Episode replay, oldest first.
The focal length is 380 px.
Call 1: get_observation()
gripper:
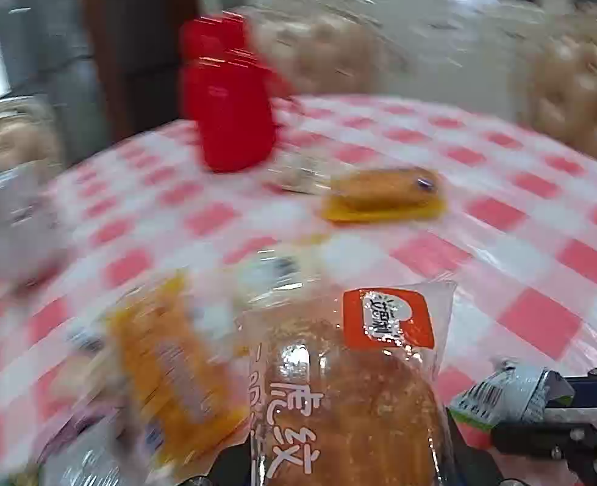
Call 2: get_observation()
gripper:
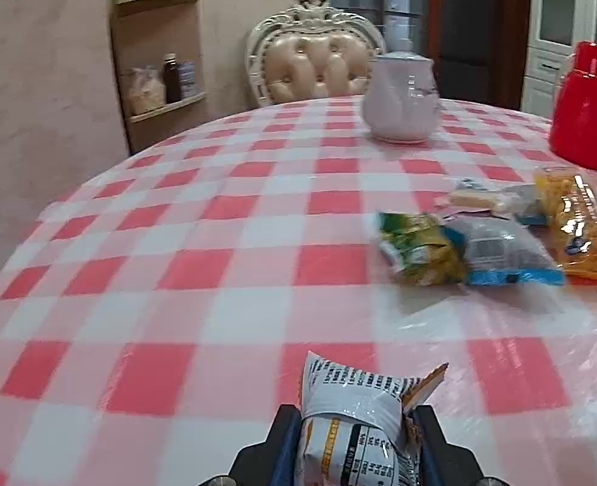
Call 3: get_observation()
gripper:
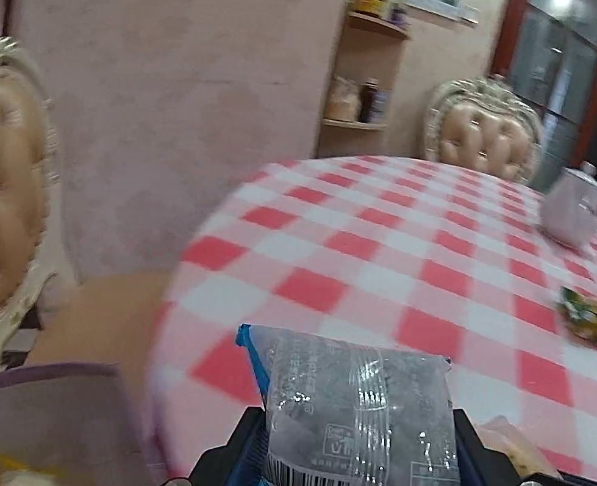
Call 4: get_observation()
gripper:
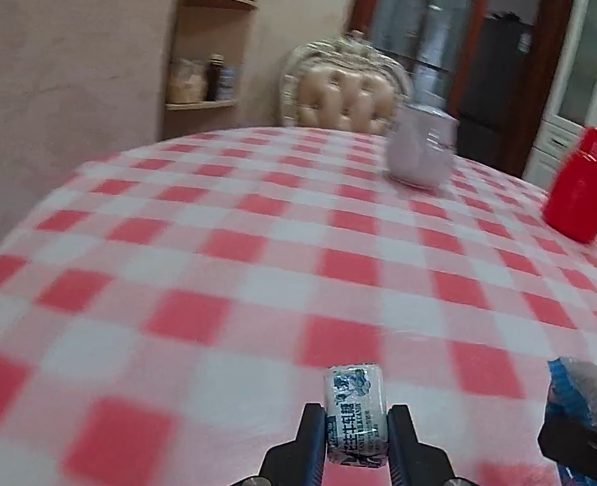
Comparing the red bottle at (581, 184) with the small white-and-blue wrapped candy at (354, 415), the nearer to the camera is the small white-and-blue wrapped candy.
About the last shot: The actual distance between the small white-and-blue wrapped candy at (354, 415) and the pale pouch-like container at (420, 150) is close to 22 in.
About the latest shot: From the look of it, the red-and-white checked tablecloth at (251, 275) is 12 in from the camera.
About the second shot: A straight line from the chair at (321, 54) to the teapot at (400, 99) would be 35 in long.
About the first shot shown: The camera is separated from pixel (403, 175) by 15 in.
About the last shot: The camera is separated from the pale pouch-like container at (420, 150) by 23 in.
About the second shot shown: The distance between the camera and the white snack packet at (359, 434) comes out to 4 in.
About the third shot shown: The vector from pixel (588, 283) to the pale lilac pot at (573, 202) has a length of 7 in.
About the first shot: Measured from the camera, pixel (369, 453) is 3 in away.
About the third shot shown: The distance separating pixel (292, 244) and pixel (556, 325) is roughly 12 in.
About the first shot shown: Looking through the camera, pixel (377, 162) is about 19 in away.
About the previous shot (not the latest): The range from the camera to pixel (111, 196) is 41 in.
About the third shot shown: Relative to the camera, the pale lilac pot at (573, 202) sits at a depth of 21 in.
